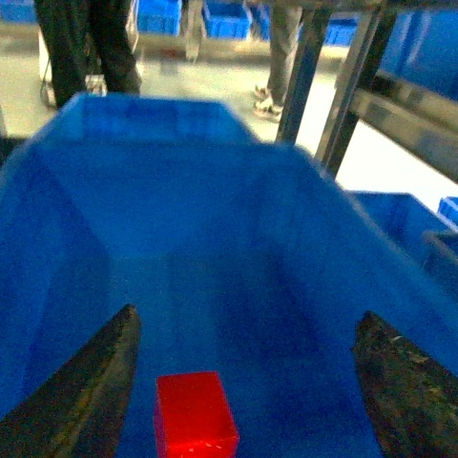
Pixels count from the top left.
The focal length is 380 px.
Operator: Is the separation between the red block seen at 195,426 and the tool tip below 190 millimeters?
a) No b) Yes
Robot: b
